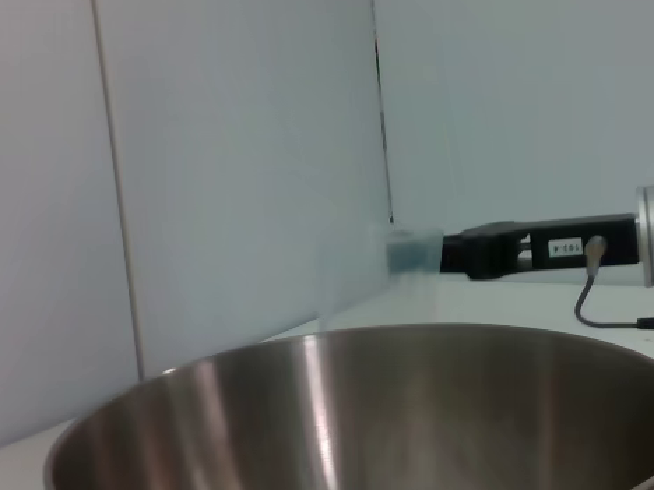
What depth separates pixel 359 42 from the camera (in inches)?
35.66

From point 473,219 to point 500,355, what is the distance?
557 mm

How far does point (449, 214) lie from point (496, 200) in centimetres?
6.0

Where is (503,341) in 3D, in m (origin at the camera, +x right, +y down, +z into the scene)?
(0.080, 0.044, 0.385)

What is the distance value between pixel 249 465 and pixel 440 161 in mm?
603

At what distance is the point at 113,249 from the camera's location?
25.62 inches

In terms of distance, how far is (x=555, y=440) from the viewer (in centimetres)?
35.6

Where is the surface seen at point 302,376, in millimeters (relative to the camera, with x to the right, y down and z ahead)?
(-12, 62, 406)

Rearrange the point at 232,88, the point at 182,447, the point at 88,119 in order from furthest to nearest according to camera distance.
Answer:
the point at 232,88, the point at 88,119, the point at 182,447

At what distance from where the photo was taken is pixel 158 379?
0.38 meters

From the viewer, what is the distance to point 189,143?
711 mm

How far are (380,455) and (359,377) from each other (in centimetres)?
3.7

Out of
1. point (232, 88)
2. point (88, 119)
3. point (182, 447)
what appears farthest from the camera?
point (232, 88)

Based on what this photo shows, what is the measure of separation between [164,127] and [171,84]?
0.04m

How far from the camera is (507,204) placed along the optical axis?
2.959 ft

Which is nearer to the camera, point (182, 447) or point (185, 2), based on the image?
point (182, 447)

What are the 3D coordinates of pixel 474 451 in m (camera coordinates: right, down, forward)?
(0.066, 0.092, 0.382)

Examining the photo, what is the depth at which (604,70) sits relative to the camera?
2.657 ft

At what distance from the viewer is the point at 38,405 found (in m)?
0.61

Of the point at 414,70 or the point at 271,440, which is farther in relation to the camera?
the point at 414,70

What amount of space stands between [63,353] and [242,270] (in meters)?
0.20

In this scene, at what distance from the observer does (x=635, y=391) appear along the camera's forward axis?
1.049ft

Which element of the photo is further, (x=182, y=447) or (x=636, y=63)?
(x=636, y=63)
